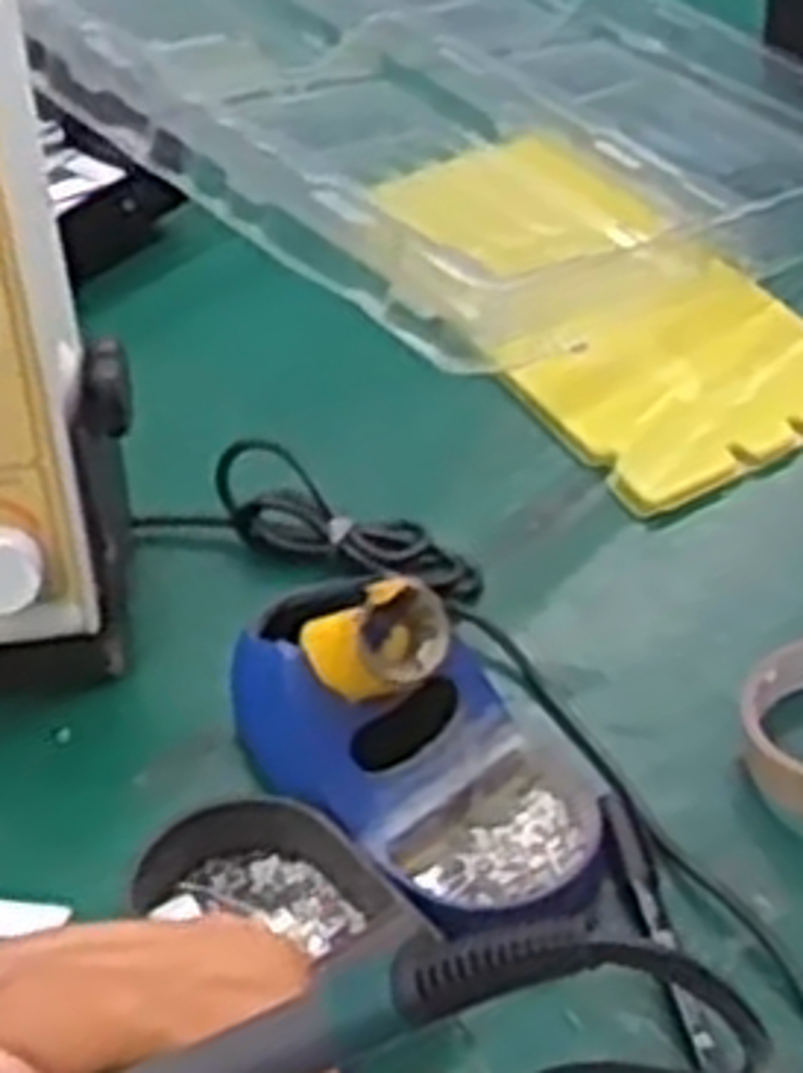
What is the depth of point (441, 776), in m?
0.606
